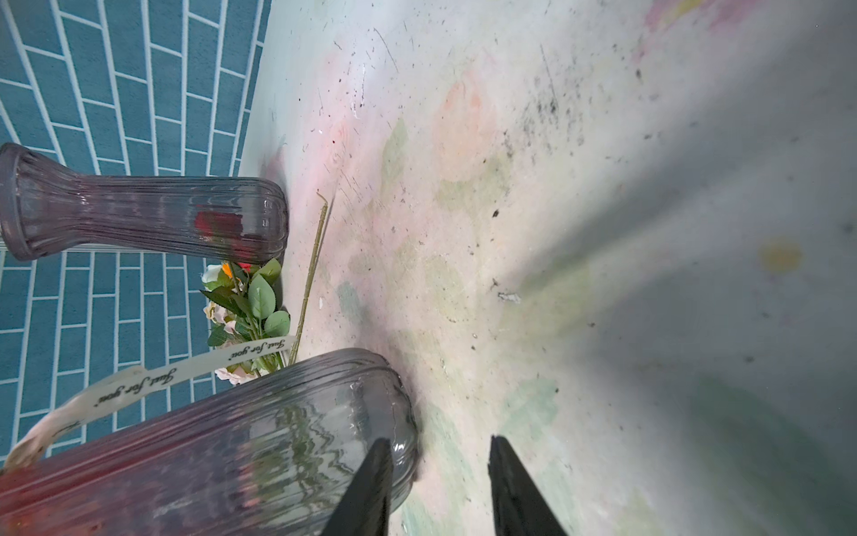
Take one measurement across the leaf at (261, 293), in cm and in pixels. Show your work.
Real span ≈ 5.6 cm
Edges: (257, 273), (266, 317)
Span in the image = sqrt((266 - 257)^2 + (317 - 273)^2) = 45 px
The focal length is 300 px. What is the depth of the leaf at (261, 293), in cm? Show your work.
Depth = focal length * real span / span in the image = 300 * 5.6 / 45 = 37.3 cm
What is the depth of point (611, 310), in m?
0.11
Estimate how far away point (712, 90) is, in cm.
8.6
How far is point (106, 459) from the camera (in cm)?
13.2
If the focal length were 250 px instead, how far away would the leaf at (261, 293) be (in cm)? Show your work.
Depth = focal length * real span / span in the image = 250 * 5.6 / 45 = 31.1 cm
